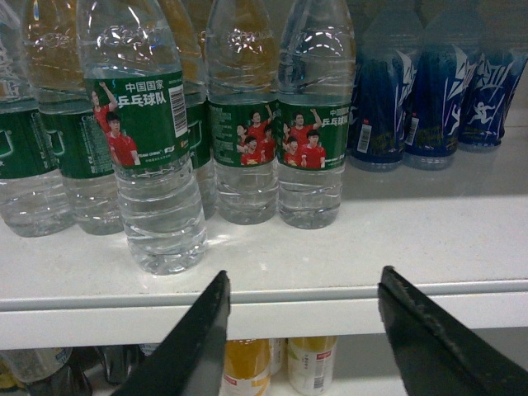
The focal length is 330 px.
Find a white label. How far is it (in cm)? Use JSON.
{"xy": [310, 369], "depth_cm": 44.0}
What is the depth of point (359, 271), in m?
0.263
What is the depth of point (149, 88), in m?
0.195
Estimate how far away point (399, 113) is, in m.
0.397
